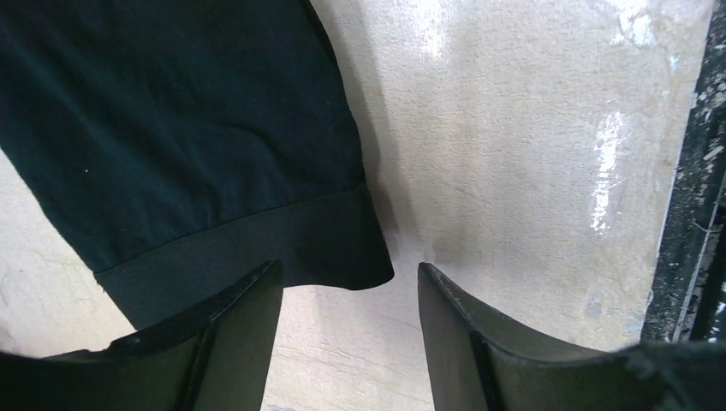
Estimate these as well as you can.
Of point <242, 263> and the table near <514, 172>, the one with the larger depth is point <242, 263>.
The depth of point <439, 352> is 10.2 cm.
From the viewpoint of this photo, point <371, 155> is 14.8 cm away.
